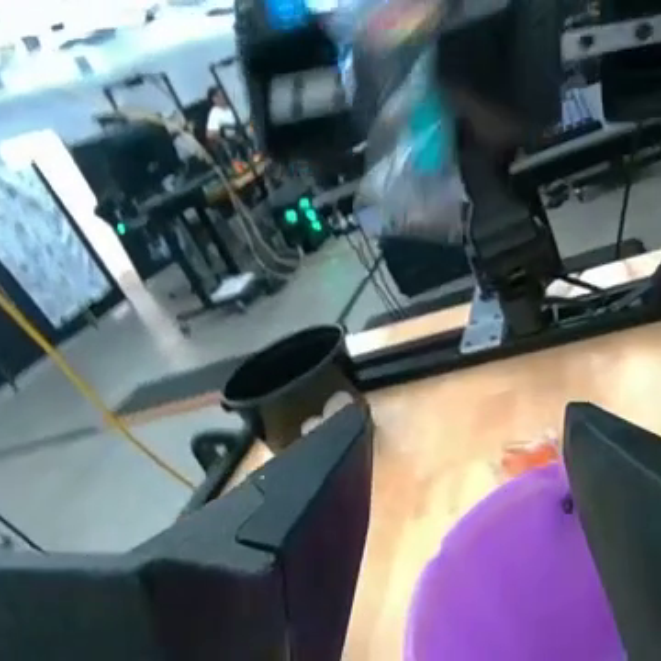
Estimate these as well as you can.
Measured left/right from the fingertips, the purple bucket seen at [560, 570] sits 6.7 cm to the right.
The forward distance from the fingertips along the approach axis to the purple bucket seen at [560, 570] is 16.0 cm.
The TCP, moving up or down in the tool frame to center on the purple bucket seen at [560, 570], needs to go 17.1 cm down.
